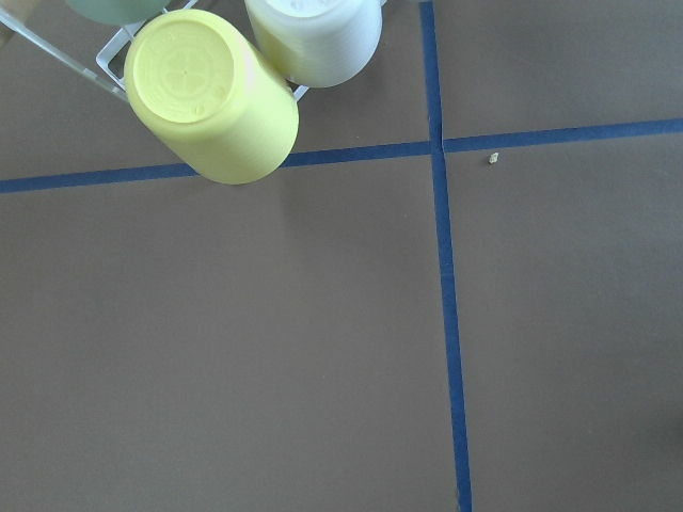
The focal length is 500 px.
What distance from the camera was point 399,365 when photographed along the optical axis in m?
0.362

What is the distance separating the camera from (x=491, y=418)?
359 millimetres

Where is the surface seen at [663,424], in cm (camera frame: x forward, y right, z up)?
(35.1, 22.9, -11.8)

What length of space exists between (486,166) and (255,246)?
17.7 centimetres

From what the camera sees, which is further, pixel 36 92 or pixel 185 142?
pixel 36 92

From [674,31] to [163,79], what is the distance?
0.351 m

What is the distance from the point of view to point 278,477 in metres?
0.369

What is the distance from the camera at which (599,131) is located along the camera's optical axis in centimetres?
35.2

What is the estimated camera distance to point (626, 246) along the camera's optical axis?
1.154 feet

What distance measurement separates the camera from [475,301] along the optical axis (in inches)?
14.12

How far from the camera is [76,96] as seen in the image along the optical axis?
374mm

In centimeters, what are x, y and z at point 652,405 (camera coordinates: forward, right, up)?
(35.2, 22.1, -10.5)

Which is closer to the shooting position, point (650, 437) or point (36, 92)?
point (650, 437)

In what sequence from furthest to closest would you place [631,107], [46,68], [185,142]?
[46,68] → [631,107] → [185,142]

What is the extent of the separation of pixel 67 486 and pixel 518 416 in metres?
0.343

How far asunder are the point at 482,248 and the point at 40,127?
344 mm

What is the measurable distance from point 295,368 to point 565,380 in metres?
0.195

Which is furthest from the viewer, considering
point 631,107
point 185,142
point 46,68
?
point 46,68

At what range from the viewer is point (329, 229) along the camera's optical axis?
0.365 meters

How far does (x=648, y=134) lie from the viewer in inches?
13.79

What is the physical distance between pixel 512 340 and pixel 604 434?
0.306 ft

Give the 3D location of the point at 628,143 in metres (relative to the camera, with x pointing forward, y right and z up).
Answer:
(0.351, 0.203, 0.082)

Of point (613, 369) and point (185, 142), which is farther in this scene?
point (613, 369)
